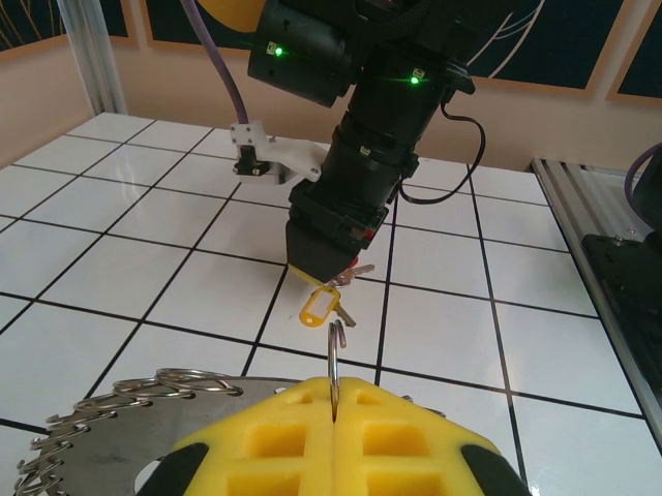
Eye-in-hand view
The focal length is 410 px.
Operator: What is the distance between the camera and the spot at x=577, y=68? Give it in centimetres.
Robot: ~56cm
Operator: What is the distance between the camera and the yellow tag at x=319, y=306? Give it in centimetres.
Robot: ~37cm
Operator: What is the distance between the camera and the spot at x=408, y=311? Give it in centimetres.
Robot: ~37cm
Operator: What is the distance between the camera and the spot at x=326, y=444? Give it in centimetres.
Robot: ~6cm
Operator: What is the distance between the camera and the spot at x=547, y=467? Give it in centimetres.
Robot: ~27cm
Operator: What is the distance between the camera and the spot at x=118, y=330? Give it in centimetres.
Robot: ~33cm
